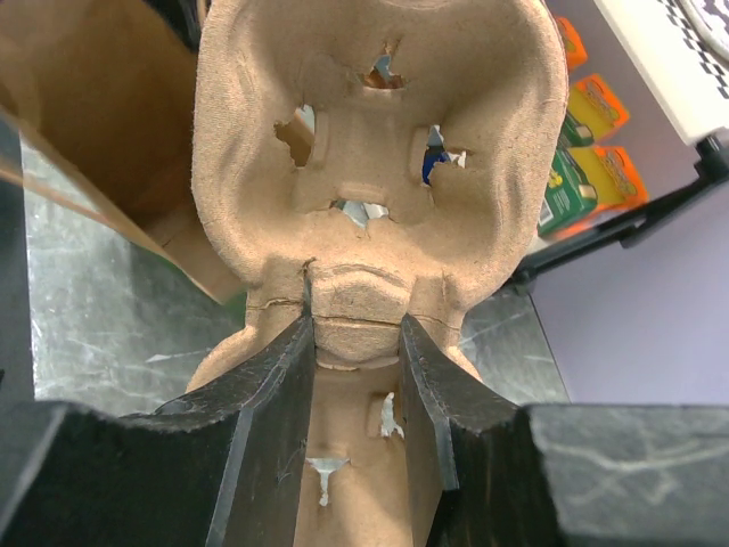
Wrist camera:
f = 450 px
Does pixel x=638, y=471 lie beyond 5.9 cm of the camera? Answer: no
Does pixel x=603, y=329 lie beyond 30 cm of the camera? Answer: yes
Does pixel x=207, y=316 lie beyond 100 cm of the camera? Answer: no
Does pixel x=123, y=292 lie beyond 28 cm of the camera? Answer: yes
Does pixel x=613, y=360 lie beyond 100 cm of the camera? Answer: no
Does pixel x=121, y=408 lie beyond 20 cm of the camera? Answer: yes
